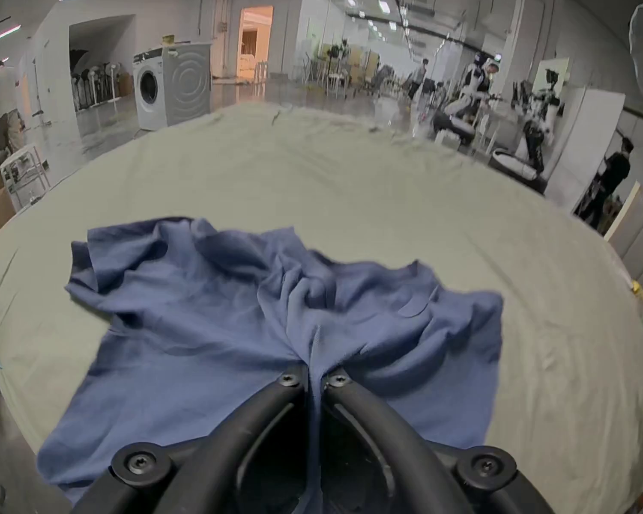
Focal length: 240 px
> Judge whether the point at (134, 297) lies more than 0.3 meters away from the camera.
No
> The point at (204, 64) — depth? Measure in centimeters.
Roughly 166.3 centimeters
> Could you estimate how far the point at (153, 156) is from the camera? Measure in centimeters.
Roughly 43.3 centimeters
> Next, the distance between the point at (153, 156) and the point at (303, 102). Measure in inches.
Roughly 158.0 inches
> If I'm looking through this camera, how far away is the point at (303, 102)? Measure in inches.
Roughly 143.2 inches
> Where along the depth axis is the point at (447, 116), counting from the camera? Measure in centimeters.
Roughly 304.4 centimeters
